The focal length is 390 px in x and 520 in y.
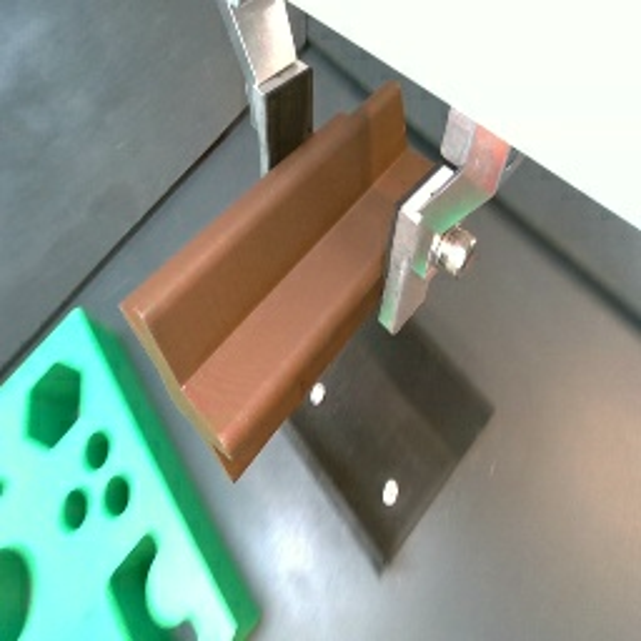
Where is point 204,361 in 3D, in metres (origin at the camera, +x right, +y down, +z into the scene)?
(-0.031, 0.008, 0.111)

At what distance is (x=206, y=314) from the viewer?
109 millimetres

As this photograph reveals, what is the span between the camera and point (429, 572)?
0.262 meters

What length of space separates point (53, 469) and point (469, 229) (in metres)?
0.352

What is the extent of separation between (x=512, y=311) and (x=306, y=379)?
0.244m

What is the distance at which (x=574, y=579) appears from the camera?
0.808ft

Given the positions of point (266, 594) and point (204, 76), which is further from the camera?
point (204, 76)

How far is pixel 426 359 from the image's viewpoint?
29.7cm

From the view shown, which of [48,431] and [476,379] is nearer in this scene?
[476,379]

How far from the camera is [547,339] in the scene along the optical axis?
29.3 centimetres

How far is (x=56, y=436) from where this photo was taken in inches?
12.60

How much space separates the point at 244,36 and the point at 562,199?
0.269 metres

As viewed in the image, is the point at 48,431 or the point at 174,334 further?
the point at 48,431

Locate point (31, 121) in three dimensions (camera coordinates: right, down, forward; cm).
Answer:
(-24.9, -13.4, 34.4)

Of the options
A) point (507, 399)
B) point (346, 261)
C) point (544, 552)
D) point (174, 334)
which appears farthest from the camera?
point (507, 399)

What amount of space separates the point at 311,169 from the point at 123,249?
1.072 feet

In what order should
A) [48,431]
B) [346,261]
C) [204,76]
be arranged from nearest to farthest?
[346,261]
[48,431]
[204,76]

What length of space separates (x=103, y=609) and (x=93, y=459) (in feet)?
0.262

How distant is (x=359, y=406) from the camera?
29.6cm

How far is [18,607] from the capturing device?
0.835 ft

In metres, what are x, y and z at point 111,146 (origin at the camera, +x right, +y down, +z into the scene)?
(-0.191, -0.126, 0.369)

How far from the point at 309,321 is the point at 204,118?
0.337 m

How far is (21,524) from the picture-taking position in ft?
0.893
